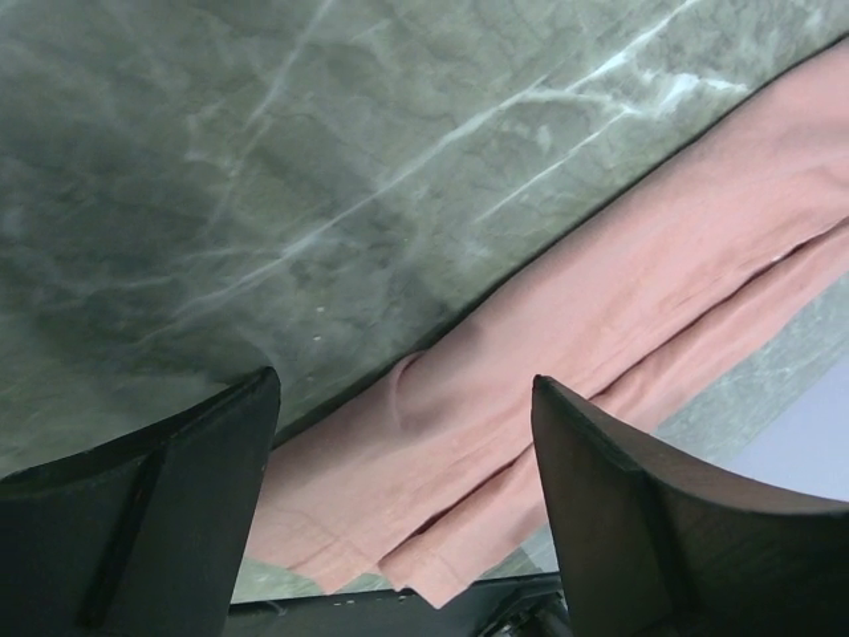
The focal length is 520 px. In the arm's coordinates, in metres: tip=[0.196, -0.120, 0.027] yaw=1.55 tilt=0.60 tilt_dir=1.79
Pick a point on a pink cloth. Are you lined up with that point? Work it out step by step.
Pink cloth: at (414, 485)
Spot straight below the gripper: (366, 339)
Error right in the image ≈ 0.013 m
Error up in the image ≈ -0.091 m
Image right, in the arm's axes = (cos(yaw), sin(yaw)) = (cos(1.55), sin(1.55)) = (0.021, 1.000)
Image up, in the arm's axes = (-sin(yaw), cos(yaw)) = (-1.000, 0.021)
Move = error right × image right + error up × image up = 0.013 × (0.021, 1.000) + (-0.091) × (-1.000, 0.021) = (0.091, 0.011) m
Goal = tip + move = (0.196, -0.120) + (0.091, 0.011) = (0.287, -0.109) m
Length of the move = √(0.091² + 0.011²) = 0.092 m
Lined up (within 0.02 m)? 0.092 ≥ 0.02, so no
